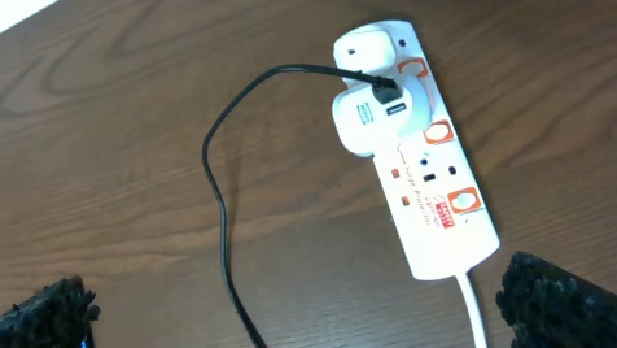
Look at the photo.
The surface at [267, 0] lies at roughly 406 millimetres from the camera.
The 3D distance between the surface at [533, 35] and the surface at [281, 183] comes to 237 millimetres.
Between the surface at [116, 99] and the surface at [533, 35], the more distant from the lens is the surface at [116, 99].
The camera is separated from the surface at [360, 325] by 351 millimetres.
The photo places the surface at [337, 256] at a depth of 362 millimetres.
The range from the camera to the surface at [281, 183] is 383 millimetres.
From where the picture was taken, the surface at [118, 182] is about 436 millimetres away.
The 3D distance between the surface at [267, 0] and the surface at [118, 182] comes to 245 millimetres.
